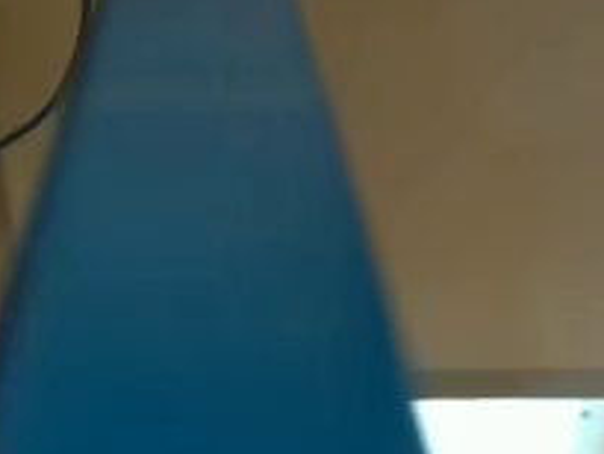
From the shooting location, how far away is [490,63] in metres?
0.861

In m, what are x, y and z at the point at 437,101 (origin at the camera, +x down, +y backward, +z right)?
(-0.110, -0.875, 0.117)

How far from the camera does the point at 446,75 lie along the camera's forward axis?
864 millimetres

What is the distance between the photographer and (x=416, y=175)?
907mm

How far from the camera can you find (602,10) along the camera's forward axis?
84.2 centimetres

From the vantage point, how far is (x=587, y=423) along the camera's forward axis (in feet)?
10.632

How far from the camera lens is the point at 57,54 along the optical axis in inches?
33.65

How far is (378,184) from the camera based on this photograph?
90.9cm

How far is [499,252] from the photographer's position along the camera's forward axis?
94.4cm

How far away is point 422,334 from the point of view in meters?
0.984
